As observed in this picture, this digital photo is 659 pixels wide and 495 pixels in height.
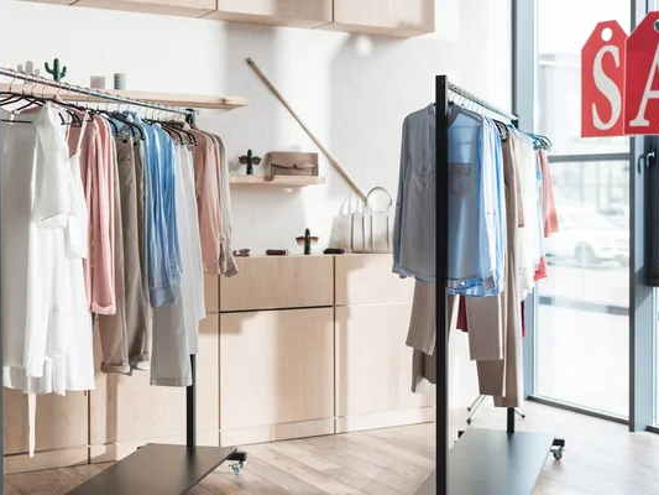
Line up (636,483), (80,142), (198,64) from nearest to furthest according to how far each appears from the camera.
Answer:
(80,142) → (636,483) → (198,64)

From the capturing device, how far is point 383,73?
5711 millimetres

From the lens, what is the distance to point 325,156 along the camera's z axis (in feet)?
18.1

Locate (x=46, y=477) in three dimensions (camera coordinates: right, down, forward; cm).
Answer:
(-131, 106, 447)

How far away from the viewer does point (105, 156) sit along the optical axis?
344cm

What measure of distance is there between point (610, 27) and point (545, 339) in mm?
2058

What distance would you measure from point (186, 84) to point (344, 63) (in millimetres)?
990

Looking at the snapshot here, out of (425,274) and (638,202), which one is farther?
(638,202)

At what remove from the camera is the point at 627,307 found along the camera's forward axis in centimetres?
543

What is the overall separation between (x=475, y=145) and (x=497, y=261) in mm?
455

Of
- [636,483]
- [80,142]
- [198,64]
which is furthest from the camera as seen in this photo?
[198,64]

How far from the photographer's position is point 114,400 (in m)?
4.70

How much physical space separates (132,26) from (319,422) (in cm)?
232

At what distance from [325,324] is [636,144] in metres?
1.95

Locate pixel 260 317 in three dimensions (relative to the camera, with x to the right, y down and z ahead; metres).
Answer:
(-0.36, 0.37, 5.04)

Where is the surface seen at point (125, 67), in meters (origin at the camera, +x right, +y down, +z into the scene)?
(-1.05, -0.93, 4.96)

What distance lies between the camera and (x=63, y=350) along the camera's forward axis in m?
3.14

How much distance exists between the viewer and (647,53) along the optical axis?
4605 mm

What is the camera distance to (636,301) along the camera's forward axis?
17.0 feet

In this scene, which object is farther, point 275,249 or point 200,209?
point 275,249

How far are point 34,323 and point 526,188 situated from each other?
86.4 inches

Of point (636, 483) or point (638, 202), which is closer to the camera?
point (636, 483)

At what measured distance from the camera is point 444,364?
11.5ft
